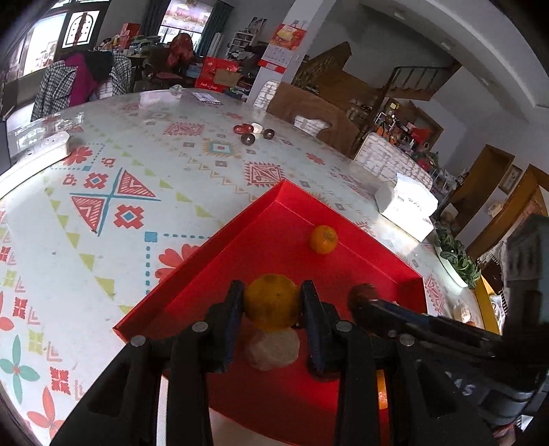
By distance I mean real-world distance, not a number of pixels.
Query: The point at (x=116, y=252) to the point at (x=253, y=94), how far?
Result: 2634 millimeters
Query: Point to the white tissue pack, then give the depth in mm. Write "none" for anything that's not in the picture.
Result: (x=405, y=206), 369 millimeters
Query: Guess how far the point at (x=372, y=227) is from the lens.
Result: 341 millimeters
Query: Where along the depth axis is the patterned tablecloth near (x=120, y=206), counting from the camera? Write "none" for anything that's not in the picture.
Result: 165 millimeters
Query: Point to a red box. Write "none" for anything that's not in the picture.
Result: (x=208, y=72)
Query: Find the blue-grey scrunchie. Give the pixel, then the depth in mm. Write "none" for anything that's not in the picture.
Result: none
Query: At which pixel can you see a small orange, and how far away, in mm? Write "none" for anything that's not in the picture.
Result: (x=323, y=239), 211 millimeters
